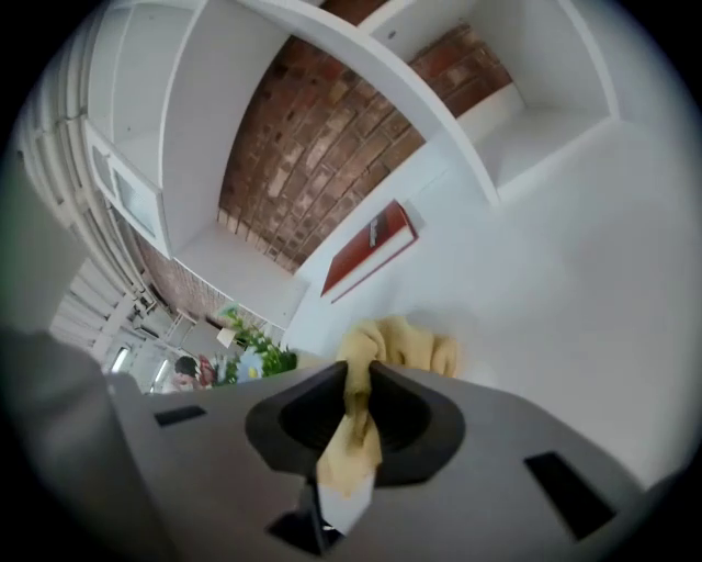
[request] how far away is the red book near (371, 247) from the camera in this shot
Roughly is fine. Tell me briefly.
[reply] 32 centimetres.
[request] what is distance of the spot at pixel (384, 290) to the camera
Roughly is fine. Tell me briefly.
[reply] The depth is 27 centimetres.
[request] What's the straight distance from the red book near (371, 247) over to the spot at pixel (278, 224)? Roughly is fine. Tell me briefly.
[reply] Straight line: 50 centimetres.
